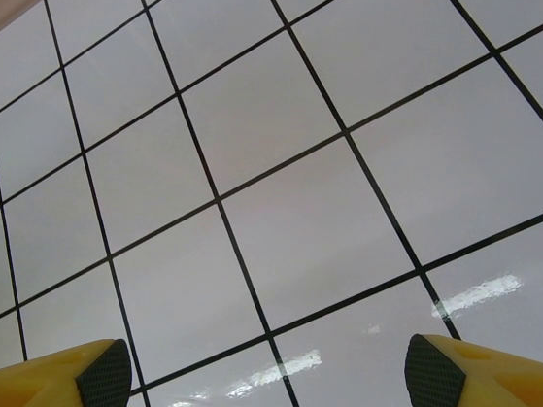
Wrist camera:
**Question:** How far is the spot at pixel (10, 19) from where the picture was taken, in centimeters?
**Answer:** About 41 cm.

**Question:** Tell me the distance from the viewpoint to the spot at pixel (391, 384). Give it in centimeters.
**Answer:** Roughly 21 cm.

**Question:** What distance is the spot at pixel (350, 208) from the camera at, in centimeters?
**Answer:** The depth is 24 cm.

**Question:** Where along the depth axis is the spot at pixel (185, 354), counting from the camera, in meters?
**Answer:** About 0.25 m.

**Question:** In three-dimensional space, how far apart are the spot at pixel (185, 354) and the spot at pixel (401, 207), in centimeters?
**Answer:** Looks like 17 cm.

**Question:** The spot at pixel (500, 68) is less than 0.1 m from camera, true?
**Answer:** No.

